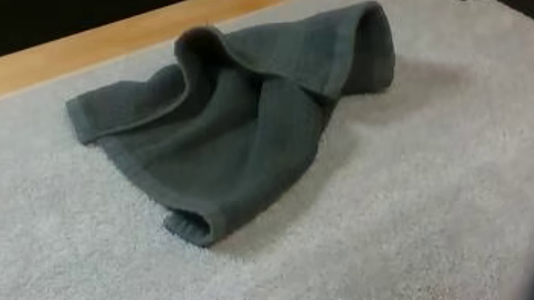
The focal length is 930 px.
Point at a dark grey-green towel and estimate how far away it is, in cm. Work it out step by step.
Pixel: (215, 134)
Edge pixels: (129, 179), (388, 26)
Apparent size = sqrt((388 - 129)^2 + (179 - 26)^2) = 301 px
Physical size ≈ 22.5 cm
Distance = focal length * physical size / apparent size = 930 * 22.5 / 301 = 69.5 cm
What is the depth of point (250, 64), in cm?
69.5
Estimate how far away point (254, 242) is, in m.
0.584
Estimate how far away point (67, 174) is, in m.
0.628
